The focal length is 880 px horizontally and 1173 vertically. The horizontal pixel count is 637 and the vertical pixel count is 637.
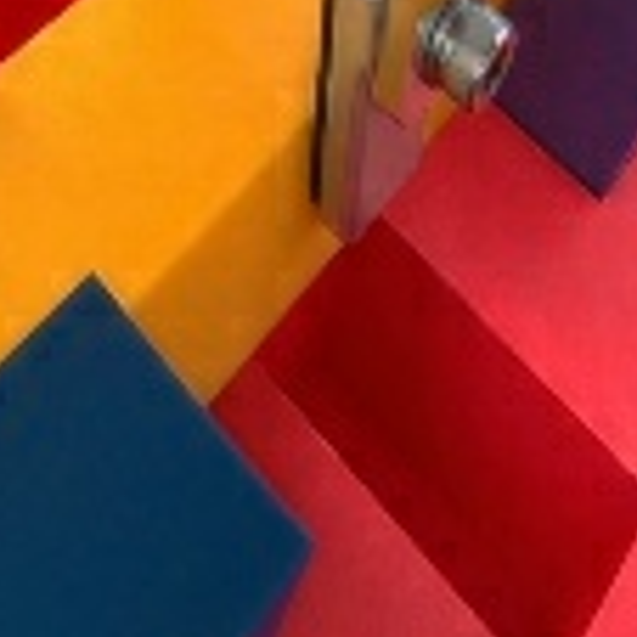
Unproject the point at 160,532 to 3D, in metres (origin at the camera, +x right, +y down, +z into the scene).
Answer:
(-0.014, 0.015, 0.079)

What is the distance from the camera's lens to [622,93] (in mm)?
161

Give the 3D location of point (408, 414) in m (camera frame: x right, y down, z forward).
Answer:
(0.019, 0.015, 0.190)

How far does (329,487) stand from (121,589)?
68 mm

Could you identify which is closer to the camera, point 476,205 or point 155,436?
point 155,436

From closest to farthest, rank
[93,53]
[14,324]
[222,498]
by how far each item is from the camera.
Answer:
[222,498]
[14,324]
[93,53]

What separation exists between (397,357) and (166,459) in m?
0.11

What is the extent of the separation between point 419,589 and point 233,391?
0.04 metres

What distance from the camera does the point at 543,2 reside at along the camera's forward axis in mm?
163

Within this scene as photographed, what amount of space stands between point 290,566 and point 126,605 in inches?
0.59

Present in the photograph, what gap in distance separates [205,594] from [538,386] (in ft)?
0.31

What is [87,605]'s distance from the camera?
0.07 metres

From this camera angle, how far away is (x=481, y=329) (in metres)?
0.16

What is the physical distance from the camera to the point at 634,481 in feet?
0.51

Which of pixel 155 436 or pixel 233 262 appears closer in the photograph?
pixel 155 436

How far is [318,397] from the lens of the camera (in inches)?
7.96

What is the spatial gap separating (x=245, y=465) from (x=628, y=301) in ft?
0.35

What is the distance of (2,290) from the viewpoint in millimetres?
106

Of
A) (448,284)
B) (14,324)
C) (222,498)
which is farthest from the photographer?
(448,284)

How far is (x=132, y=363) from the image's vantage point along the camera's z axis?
86 millimetres

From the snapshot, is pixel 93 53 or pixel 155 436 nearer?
pixel 155 436

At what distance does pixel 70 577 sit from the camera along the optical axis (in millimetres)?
76

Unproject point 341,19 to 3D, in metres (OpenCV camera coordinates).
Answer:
(0.003, -0.028, 0.111)
